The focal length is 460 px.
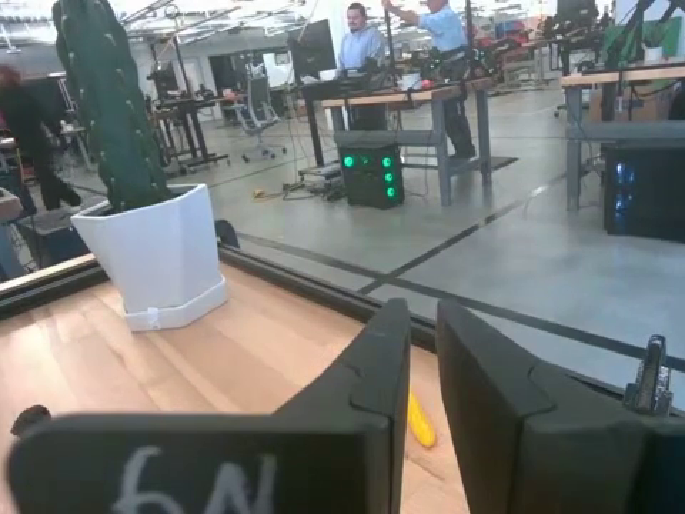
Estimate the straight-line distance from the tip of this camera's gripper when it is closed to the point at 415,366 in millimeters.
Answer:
298

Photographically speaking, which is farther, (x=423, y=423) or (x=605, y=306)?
(x=605, y=306)

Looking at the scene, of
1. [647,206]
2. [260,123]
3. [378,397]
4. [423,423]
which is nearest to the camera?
[378,397]

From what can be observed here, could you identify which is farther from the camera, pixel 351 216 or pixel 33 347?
pixel 351 216

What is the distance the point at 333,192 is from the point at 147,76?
1956mm

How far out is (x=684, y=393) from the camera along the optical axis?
1.40 metres

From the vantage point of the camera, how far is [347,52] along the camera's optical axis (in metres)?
3.27

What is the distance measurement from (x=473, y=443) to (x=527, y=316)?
6.742 ft

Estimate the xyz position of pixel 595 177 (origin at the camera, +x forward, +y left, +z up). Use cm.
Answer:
(315.8, -181.2, 56.6)

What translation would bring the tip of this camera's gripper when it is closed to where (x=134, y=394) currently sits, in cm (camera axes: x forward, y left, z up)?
(33.0, 20.9, -10.9)

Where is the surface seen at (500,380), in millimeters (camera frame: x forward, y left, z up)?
(67, -24, -18)

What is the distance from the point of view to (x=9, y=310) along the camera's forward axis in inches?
26.79

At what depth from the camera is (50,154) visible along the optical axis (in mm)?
3676

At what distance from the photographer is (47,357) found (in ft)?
1.77

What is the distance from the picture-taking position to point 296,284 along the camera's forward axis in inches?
22.89

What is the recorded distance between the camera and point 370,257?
2.85 meters

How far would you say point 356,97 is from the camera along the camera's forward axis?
3.23 m

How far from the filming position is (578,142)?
2.83 metres

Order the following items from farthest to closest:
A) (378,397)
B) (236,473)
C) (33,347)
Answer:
1. (33,347)
2. (378,397)
3. (236,473)

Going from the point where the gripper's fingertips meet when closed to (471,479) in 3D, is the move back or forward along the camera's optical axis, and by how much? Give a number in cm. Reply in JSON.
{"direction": "back", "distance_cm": 2.6}

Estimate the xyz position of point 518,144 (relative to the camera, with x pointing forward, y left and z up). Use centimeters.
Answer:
(390.6, -153.8, 97.5)

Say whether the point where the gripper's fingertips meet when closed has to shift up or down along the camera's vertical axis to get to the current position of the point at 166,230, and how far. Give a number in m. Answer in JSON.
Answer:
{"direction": "up", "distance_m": 0.047}

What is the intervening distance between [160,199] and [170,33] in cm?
415.5

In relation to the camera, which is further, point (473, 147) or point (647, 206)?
point (473, 147)

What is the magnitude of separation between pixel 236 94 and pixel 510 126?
238.8 centimetres

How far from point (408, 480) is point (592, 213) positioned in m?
3.05

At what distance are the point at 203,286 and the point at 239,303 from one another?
48 millimetres
